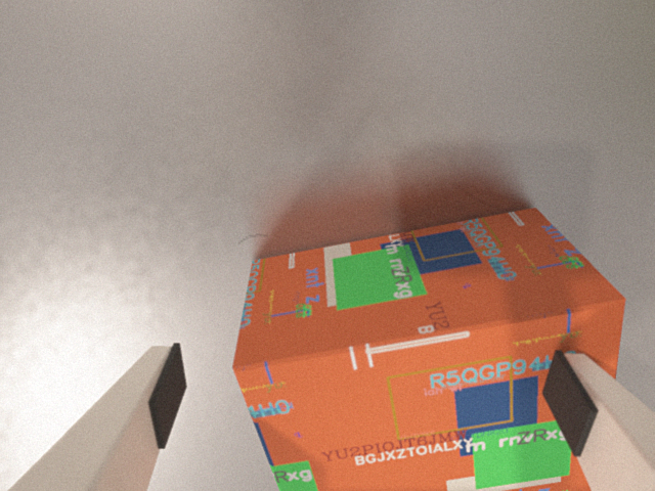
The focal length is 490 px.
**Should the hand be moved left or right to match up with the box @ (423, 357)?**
The box @ (423, 357)? right.

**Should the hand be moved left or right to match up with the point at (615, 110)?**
The point at (615, 110)? right.

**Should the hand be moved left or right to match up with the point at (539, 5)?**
The point at (539, 5)? right.

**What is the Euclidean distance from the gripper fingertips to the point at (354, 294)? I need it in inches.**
I'd put it at 0.9 inches.

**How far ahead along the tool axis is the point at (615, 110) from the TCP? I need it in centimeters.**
5.4 centimeters from the fingertips.

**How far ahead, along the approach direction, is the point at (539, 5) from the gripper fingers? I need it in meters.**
0.052 meters from the fingertips.

